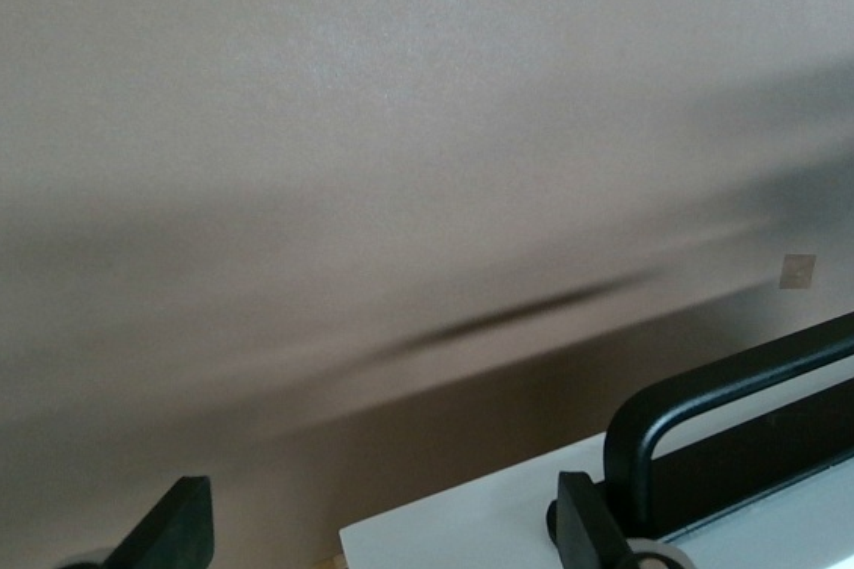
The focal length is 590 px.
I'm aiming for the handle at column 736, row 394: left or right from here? right
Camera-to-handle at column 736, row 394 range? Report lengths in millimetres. 167
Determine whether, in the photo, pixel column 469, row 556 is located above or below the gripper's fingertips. below
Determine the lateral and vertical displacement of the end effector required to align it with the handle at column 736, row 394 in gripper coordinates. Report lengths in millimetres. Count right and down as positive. 100, -25
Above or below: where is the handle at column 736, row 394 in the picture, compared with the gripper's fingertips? above
